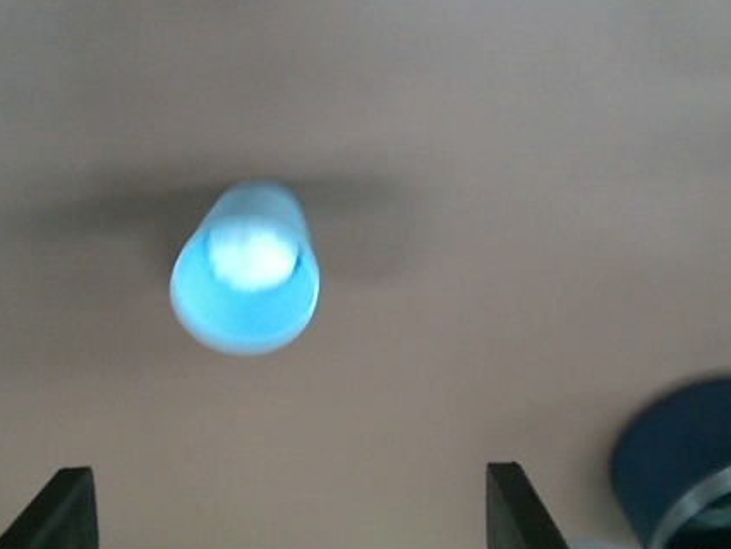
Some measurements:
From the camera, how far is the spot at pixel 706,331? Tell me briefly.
Its depth is about 47.7 cm.

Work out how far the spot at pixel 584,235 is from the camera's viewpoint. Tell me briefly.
Around 43.4 cm.

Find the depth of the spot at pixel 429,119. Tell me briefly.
About 39.0 cm from the camera.

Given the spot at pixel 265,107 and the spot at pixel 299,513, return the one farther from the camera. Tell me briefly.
The spot at pixel 299,513 is the farther one.

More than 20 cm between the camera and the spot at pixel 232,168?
yes

